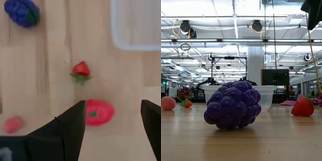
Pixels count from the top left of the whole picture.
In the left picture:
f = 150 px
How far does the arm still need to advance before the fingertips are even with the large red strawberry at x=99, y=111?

11.4 cm

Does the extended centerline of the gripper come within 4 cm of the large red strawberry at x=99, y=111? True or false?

false

